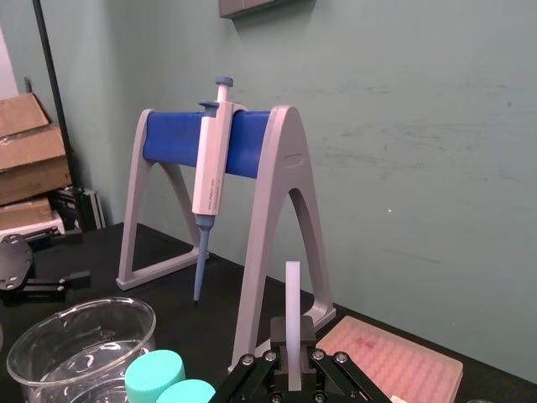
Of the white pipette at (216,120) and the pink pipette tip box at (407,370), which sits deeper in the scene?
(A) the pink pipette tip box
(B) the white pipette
(B)
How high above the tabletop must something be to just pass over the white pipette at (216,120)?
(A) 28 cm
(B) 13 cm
(A)
